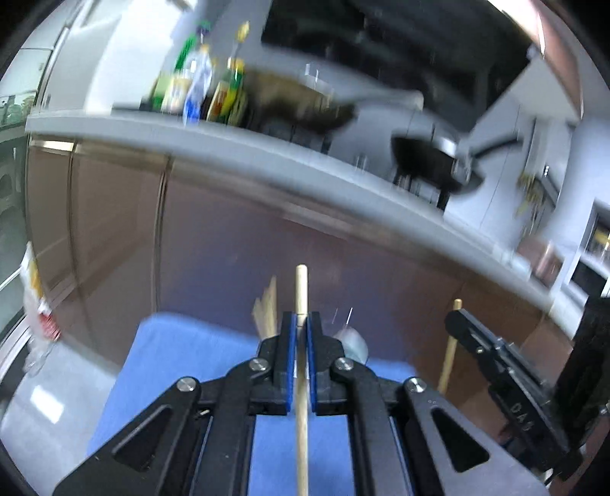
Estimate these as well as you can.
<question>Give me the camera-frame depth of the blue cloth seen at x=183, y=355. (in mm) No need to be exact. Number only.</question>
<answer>337</answer>
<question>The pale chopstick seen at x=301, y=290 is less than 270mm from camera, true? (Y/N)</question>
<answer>Y.</answer>
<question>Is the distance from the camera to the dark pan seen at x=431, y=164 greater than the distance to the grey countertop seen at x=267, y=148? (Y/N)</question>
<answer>Y.</answer>
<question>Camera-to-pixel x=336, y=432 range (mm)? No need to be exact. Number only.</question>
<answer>305</answer>
